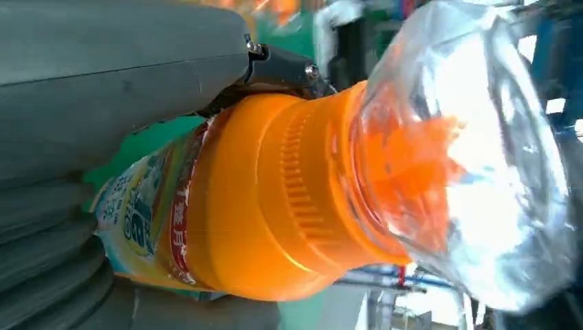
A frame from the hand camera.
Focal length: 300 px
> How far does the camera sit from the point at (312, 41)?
0.750 m
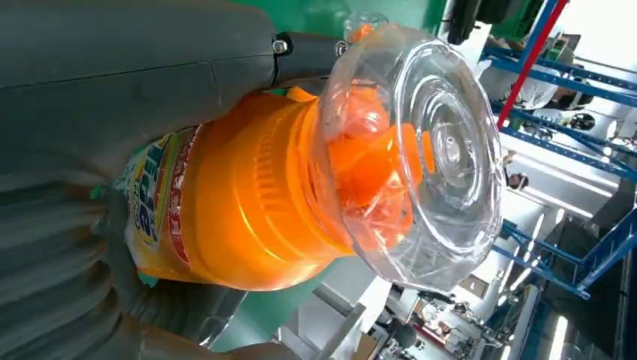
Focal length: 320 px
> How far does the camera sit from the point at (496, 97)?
2.611 m
